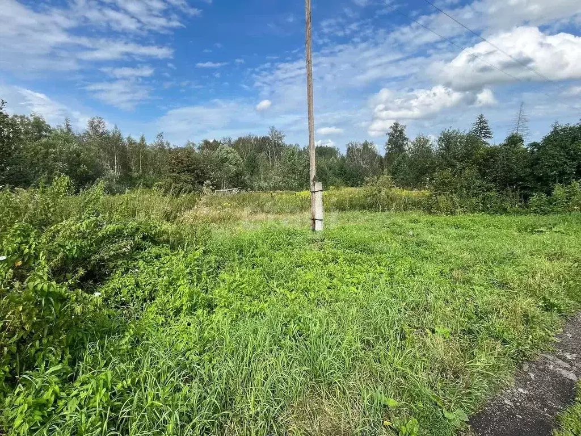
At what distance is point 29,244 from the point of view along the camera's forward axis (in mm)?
2559

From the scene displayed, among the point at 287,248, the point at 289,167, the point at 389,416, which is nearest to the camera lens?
the point at 389,416

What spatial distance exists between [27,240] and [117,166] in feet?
126

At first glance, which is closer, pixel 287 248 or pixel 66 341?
pixel 66 341

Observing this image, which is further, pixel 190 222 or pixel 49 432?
pixel 190 222

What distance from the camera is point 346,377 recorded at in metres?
2.33

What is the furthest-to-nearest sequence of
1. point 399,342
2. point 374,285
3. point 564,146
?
1. point 564,146
2. point 374,285
3. point 399,342

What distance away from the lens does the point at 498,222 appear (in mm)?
8945

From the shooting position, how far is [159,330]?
2.80 metres

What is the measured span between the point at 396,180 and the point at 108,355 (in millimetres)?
25319

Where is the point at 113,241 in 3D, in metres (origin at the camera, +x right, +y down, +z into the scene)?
(-2.61, 0.35, 4.14)

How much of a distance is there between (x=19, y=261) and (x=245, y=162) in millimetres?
39372

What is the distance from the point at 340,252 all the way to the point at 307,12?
21.0 ft

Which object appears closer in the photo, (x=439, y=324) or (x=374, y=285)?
(x=439, y=324)

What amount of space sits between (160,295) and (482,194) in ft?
44.5

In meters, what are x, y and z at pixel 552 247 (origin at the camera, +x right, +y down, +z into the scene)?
(5.36, 0.60, 5.73)

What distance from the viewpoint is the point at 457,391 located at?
2277 mm

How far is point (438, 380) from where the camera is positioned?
2.37m

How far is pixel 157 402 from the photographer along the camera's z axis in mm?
1834

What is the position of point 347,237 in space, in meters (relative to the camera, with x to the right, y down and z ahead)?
(1.34, 0.45, 6.59)

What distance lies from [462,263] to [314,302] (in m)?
3.18

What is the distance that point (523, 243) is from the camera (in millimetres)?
6125

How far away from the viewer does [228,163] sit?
35.3 metres
